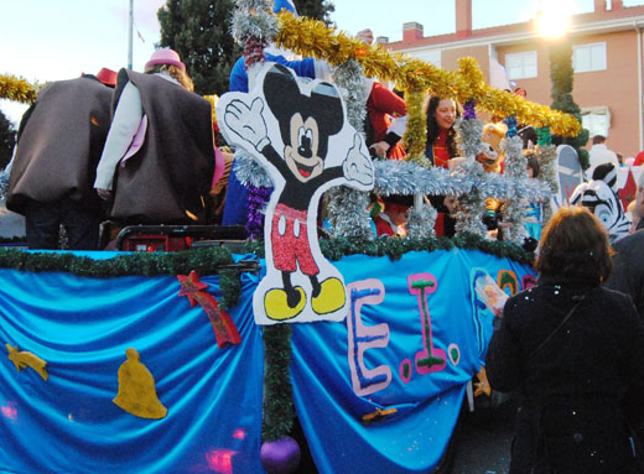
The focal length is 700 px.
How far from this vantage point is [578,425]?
2.35 metres

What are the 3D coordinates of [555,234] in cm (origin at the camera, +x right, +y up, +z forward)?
(85, 1, 253)

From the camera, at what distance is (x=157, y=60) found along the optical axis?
497cm

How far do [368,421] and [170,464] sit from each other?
1.02 m

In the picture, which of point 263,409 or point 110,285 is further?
point 110,285

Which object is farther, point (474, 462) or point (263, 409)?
point (474, 462)

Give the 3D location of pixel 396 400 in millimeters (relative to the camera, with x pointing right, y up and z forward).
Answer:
(418, -906, 3932)

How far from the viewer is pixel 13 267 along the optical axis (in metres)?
4.65

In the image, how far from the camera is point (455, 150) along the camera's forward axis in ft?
18.5

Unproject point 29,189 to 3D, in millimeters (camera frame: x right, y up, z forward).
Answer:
(-1827, 296, 4482)

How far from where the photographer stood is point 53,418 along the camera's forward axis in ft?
14.1

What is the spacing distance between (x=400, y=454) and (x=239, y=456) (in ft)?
3.05

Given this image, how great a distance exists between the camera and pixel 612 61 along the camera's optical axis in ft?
92.9

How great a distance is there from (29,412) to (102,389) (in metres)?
0.82

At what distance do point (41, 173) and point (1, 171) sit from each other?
46.4 inches

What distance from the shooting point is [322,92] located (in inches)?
143

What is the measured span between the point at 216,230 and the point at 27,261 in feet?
3.89

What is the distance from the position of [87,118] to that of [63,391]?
1.74m

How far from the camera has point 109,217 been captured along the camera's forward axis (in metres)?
4.52

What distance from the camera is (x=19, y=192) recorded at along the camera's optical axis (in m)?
4.52

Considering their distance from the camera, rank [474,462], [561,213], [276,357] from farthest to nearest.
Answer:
[474,462]
[276,357]
[561,213]

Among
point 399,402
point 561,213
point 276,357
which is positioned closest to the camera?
point 561,213

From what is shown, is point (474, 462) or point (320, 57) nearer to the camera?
point (320, 57)
